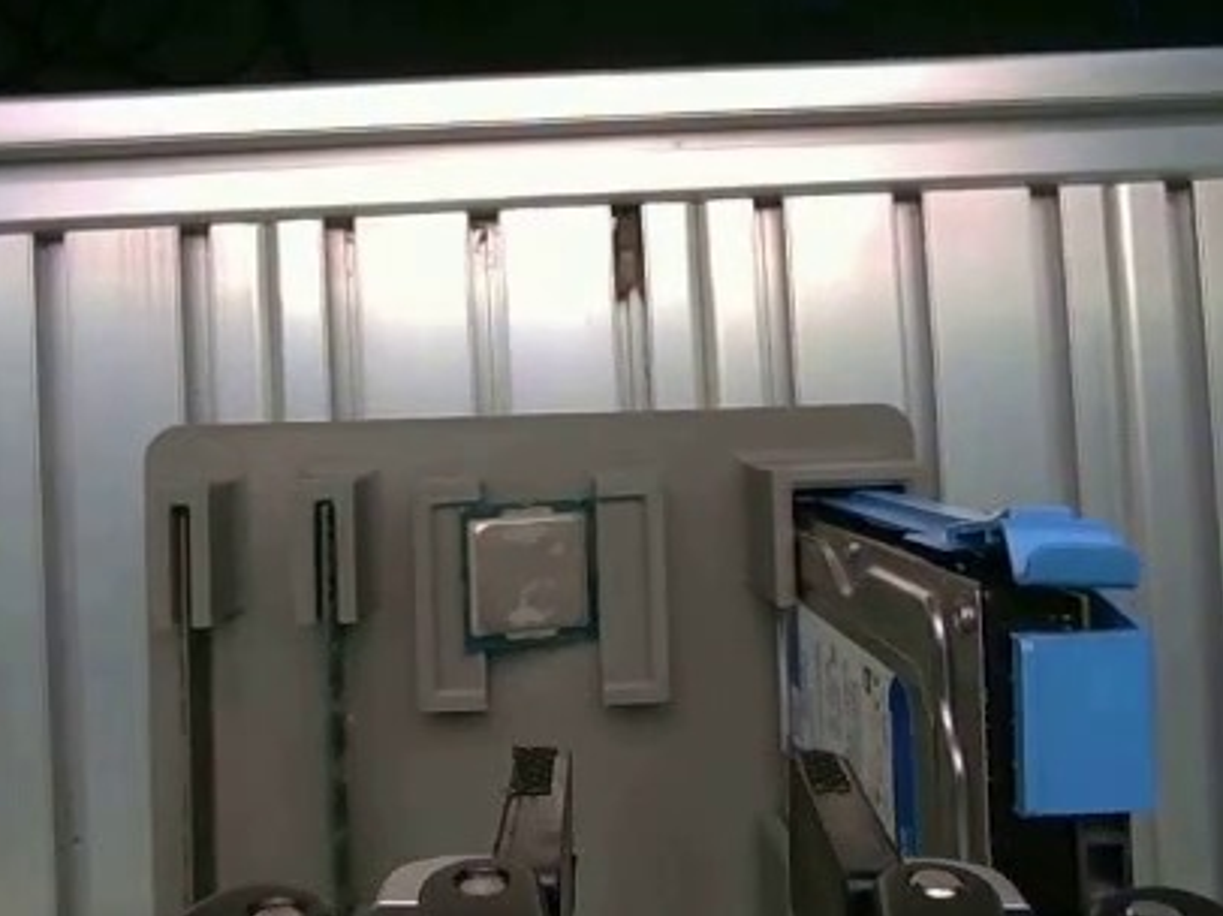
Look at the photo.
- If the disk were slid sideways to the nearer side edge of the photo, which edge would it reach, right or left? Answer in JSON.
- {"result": "right"}
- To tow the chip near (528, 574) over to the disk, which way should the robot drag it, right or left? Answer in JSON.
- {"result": "right"}
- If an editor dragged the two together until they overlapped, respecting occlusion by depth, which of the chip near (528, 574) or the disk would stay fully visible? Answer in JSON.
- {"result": "the disk"}
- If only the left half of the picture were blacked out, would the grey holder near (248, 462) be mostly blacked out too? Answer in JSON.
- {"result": "yes"}
